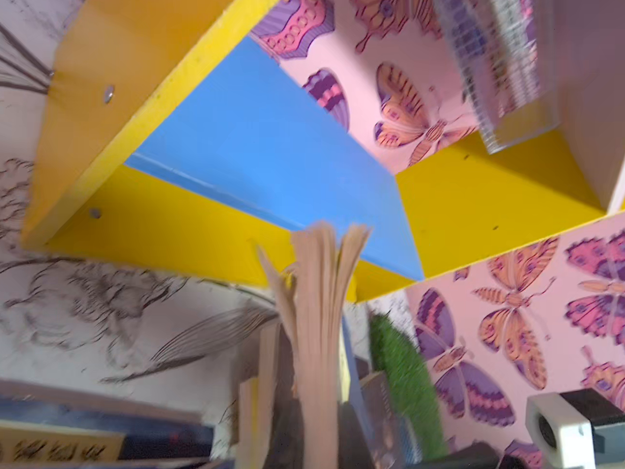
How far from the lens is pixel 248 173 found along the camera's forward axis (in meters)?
0.257

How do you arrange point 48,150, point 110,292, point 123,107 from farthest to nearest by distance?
point 110,292, point 48,150, point 123,107

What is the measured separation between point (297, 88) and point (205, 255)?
21.8 centimetres

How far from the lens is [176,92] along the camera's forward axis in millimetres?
153

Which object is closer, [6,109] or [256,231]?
[6,109]

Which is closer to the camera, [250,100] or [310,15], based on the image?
[250,100]

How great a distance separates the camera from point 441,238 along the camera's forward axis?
1.810 ft

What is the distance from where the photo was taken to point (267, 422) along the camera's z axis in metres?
0.310

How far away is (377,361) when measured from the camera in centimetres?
59.2

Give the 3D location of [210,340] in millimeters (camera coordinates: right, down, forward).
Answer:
(-107, 105, 346)

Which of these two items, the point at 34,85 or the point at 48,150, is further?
the point at 34,85

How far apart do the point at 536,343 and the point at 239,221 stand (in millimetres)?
702

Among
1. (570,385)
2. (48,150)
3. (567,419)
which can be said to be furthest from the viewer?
(570,385)

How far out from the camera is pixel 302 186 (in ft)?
1.054

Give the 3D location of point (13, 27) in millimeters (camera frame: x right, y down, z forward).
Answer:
(-273, -177, 303)

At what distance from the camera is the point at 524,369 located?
2.342 feet

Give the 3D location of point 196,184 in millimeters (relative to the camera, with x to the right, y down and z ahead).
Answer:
(-77, -31, 216)

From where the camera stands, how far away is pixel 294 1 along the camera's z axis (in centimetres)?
43.8

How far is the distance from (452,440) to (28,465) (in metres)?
0.827

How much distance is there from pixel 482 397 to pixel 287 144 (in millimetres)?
738

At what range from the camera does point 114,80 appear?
7.47 inches

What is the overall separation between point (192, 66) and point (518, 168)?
522 mm
